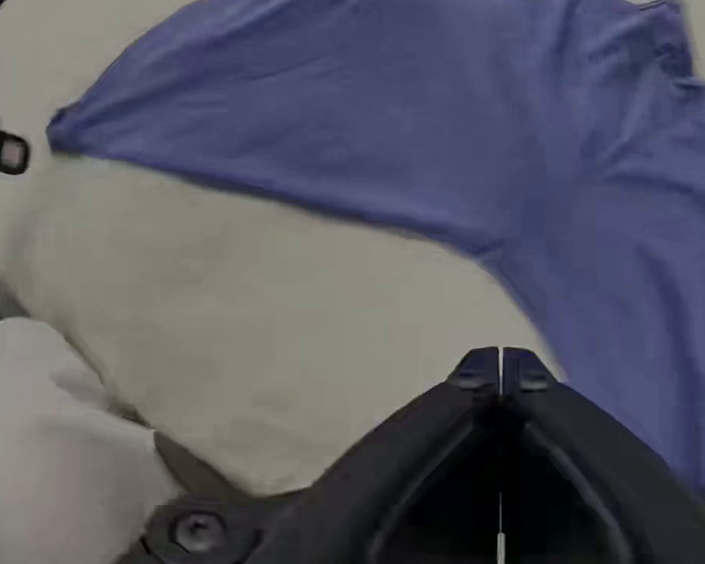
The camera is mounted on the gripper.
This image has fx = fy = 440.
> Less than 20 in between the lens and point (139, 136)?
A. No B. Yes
B
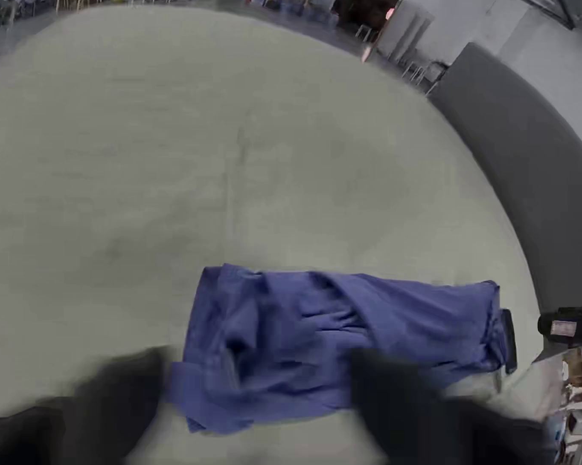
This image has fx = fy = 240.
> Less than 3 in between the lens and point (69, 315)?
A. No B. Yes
A
